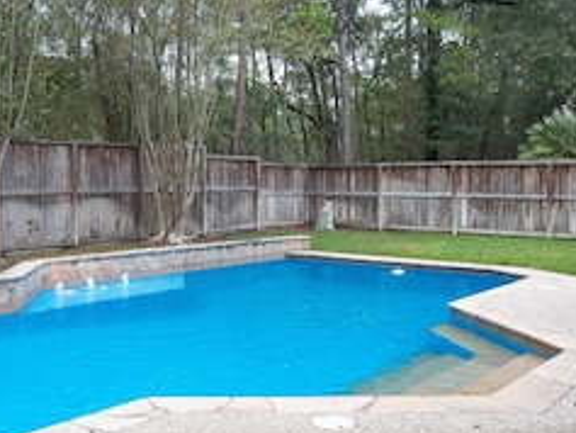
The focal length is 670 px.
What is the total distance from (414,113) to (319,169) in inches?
311

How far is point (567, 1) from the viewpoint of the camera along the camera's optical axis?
1958 cm

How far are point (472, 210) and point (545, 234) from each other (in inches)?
56.1

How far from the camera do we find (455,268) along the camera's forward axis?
10.4 m

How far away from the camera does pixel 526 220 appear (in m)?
14.3

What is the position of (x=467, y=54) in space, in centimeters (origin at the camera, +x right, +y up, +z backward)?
(516, 491, -2114)

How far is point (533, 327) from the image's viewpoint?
20.5ft

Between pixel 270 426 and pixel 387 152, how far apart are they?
2243 centimetres

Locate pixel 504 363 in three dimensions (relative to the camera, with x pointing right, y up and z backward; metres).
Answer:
(1.69, -1.18, -5.95)

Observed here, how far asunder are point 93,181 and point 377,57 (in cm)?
1478

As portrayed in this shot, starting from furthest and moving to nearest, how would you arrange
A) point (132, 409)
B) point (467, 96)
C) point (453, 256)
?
point (467, 96) → point (453, 256) → point (132, 409)

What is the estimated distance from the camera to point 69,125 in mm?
13955

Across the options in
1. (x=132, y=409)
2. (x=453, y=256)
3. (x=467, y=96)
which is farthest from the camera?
(x=467, y=96)

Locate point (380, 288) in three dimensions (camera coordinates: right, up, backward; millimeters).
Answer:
(1198, -982, -9847)

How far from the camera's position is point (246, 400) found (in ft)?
13.1

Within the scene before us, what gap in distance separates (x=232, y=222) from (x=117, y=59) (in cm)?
416

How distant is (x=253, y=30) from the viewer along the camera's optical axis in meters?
12.4

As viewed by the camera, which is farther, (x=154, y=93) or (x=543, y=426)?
(x=154, y=93)

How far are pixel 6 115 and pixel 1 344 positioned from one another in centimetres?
469

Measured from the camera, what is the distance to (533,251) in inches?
469

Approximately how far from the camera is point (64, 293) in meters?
8.62

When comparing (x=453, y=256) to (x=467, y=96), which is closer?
(x=453, y=256)

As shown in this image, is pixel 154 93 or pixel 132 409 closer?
pixel 132 409
